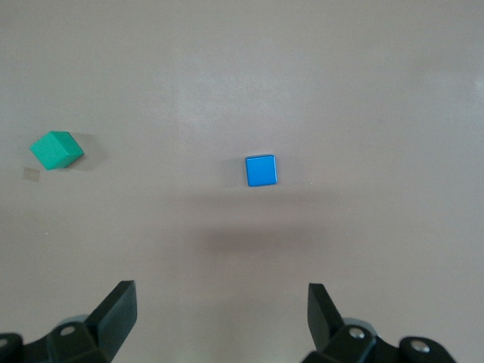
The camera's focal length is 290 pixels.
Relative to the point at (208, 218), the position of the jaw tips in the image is lower.
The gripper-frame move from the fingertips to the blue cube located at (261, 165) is 4.4cm to the right, 4.9cm up and 34.6cm forward.
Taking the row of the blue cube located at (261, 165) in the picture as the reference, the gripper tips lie below it.
